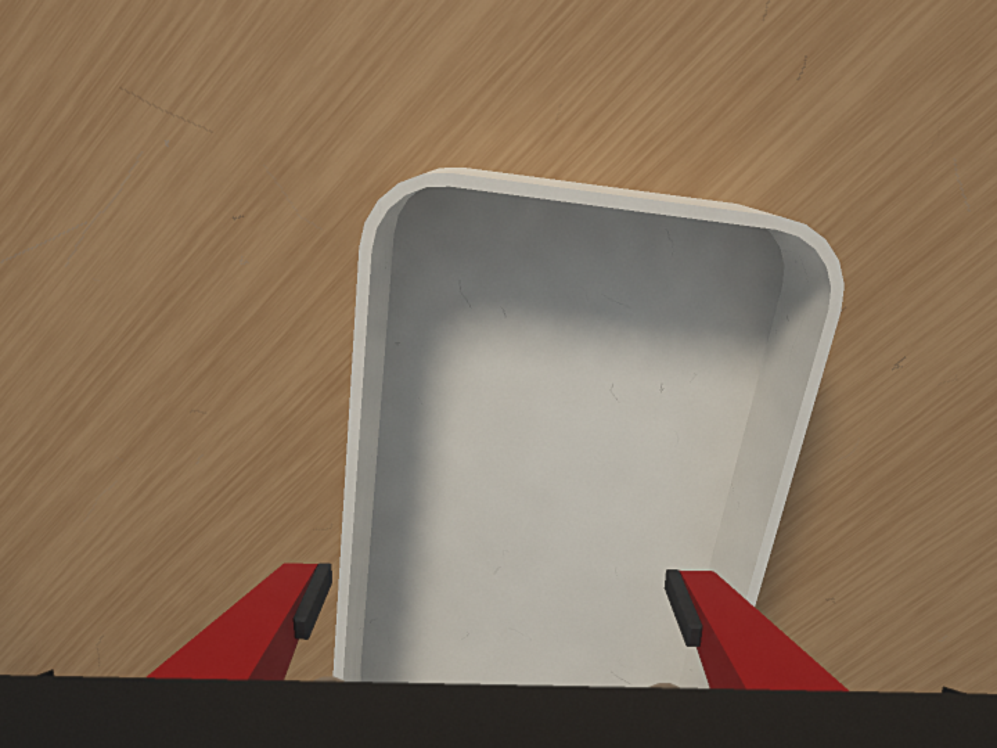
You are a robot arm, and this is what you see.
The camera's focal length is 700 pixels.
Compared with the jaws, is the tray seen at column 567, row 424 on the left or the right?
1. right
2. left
1. right
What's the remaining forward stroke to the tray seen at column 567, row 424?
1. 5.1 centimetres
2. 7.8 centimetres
2. 7.8 centimetres
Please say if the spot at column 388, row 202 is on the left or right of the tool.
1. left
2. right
1. left
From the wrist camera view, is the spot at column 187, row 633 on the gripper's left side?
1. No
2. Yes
2. Yes
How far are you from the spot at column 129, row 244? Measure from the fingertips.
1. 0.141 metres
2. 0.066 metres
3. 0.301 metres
1. 0.141 metres
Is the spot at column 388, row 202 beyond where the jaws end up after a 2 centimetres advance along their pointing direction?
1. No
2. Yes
2. Yes
